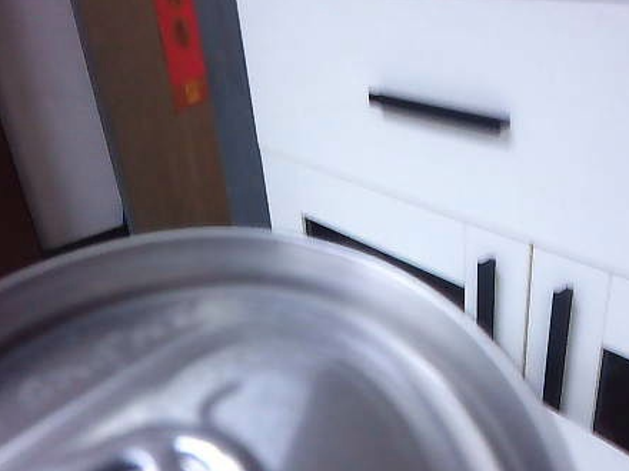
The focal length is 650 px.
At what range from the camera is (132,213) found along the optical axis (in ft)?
6.77

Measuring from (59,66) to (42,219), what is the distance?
54.3cm

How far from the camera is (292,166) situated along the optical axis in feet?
2.58

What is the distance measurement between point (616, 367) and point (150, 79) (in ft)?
5.79

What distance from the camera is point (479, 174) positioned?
55.7cm

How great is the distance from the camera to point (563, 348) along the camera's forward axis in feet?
1.76

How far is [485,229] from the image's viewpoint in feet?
1.88

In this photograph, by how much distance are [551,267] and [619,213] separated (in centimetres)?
8.3

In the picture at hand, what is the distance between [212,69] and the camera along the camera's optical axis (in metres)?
1.50

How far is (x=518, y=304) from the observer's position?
573mm

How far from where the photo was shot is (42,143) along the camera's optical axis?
222.4 cm

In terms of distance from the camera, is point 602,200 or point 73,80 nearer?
point 602,200

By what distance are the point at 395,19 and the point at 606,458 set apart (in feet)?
1.30

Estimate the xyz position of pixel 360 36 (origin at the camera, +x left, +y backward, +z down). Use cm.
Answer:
(-4.4, -61.5, -18.6)

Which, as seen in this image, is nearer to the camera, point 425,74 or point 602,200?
point 602,200

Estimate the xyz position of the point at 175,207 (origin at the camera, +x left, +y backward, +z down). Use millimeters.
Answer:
(456, -2169, -90)

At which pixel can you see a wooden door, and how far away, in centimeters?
[153,82], 201.7 centimeters
